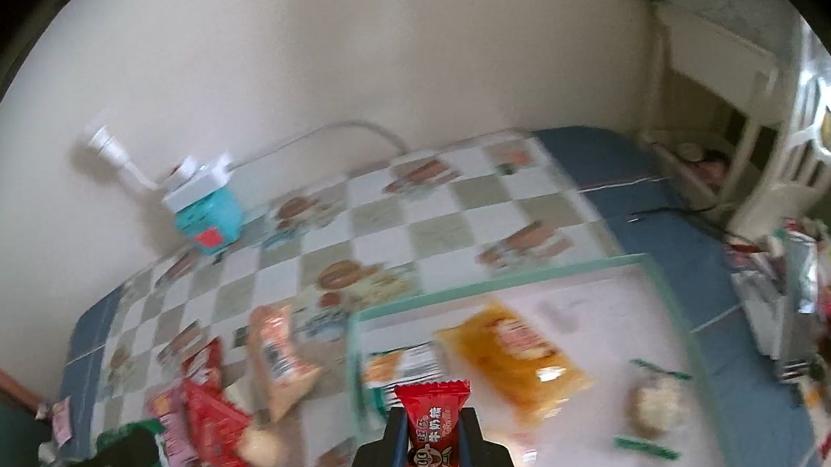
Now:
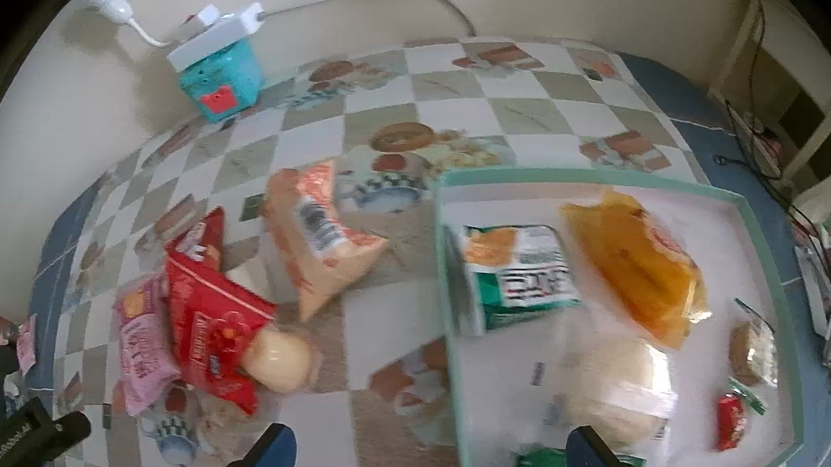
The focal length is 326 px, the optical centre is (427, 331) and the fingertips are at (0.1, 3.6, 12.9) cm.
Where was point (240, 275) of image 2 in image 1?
[233, 391]
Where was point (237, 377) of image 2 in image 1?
[234, 459]
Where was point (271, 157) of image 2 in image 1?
[251, 294]
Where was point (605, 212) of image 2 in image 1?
[465, 329]
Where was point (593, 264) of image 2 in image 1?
[471, 365]
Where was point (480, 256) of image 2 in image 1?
[375, 376]
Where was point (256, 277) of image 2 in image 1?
[244, 392]
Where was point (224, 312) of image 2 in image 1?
[221, 418]
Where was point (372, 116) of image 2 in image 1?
[320, 255]
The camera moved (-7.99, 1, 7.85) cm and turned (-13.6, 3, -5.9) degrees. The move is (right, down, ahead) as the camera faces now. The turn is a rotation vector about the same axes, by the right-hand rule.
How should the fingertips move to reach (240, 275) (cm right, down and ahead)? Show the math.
In image 1: (233, 391)
Lens distortion: too large to triangulate
Depth by eye ≈ 18.4 cm
Right of the camera ≈ -12.2 cm
Down from the camera ≈ -3.6 cm
From the fingertips = (right, down, depth) - fingertips = (-12.2, -3.6, 18.4) - (0.1, 3.6, 12.9) = (-12.3, -7.2, 5.5) cm
Between the fingers? no
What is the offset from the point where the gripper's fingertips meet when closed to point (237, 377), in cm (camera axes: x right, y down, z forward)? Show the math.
In image 1: (234, 459)
Lens distortion: too large to triangulate
Depth by eye ≈ 15.0 cm
Right of the camera ≈ -10.1 cm
Down from the camera ≈ 2.4 cm
From the fingertips = (right, down, depth) - fingertips = (-10.1, 2.4, 15.0) - (0.1, 3.6, 12.9) = (-10.2, -1.2, 2.1) cm
Between the fingers? no
